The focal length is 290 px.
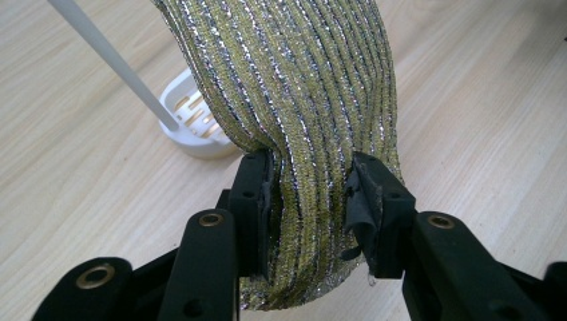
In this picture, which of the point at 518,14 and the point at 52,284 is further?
the point at 518,14

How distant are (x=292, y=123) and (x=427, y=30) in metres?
0.229

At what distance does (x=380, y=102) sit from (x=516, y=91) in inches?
7.29

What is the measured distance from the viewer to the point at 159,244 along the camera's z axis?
19.9 cm

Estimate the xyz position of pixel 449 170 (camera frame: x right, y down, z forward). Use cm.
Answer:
(11.8, 0.7, 20.2)

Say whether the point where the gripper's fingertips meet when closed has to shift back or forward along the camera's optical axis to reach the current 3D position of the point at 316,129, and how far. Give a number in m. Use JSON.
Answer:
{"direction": "back", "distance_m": 0.021}

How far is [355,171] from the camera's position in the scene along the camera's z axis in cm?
9.5

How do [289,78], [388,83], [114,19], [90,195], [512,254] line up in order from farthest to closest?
[114,19] → [90,195] → [512,254] → [388,83] → [289,78]

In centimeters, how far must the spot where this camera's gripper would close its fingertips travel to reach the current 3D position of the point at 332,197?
1.9

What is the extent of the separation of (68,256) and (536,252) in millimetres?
308

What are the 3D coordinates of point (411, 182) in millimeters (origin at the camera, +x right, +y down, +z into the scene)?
(89, 16, 200)

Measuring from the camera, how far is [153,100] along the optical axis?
0.168m

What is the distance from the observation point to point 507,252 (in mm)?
181

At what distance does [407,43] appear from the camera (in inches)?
9.72

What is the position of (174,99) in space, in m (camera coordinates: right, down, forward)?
(-0.081, -0.046, 0.218)

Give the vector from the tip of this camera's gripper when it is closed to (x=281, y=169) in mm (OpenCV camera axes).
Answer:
(-11, -4, -19)

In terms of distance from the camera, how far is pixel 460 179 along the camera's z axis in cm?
19.9

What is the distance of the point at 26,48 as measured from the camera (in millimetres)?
268

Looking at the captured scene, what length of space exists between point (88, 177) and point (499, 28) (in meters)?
0.360

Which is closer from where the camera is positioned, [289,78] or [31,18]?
[289,78]

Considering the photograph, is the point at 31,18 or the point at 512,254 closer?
the point at 512,254

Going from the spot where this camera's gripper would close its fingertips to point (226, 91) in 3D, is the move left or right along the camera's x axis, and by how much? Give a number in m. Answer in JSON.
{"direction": "left", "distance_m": 0.027}

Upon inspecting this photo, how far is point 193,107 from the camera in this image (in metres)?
0.219

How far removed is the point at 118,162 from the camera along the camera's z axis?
0.727ft

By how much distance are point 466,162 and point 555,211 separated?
2.38 inches

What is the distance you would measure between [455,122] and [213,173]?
185mm

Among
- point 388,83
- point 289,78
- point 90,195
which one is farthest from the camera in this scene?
point 90,195
